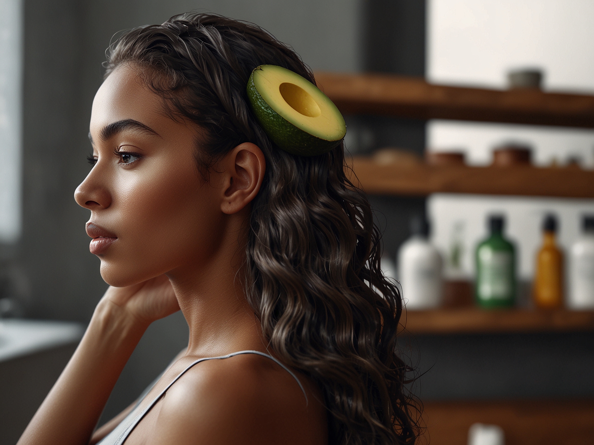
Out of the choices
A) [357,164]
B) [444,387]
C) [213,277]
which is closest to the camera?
[213,277]

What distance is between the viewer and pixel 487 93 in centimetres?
152

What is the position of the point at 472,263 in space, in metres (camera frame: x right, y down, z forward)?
(0.58, 0.14, 1.68)

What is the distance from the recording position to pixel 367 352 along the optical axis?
1.84 ft

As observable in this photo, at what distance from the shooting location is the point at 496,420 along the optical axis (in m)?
1.62

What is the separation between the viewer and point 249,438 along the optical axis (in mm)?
455

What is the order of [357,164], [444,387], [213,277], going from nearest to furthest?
[213,277]
[357,164]
[444,387]

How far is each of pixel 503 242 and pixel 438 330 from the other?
32 centimetres

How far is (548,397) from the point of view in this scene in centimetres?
179

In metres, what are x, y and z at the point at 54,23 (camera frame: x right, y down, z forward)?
(-0.78, -0.64, 1.63)

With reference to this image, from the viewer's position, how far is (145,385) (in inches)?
64.8

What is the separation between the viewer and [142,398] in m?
0.71

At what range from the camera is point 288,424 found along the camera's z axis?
0.49 metres

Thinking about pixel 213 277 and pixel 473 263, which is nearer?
pixel 213 277

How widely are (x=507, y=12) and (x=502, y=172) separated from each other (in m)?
0.59

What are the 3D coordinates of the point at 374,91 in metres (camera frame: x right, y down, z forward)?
(0.22, -0.38, 1.47)

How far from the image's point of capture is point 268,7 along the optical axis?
5.54 ft

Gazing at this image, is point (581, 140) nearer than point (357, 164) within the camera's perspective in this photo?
No

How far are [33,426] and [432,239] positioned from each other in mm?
1248

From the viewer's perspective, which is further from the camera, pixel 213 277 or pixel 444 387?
pixel 444 387

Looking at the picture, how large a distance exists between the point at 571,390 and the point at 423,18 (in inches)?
55.8

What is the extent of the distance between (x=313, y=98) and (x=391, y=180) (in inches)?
37.8

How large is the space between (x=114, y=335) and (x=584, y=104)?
1520 mm
